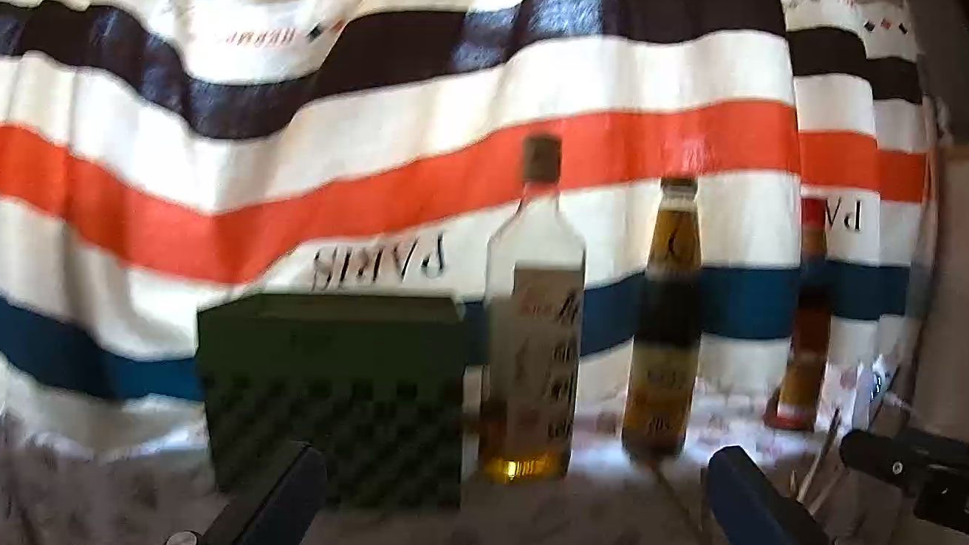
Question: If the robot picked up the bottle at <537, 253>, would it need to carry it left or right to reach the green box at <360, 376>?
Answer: left

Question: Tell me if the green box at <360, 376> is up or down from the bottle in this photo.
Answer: down

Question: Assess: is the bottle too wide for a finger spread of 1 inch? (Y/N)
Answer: Y

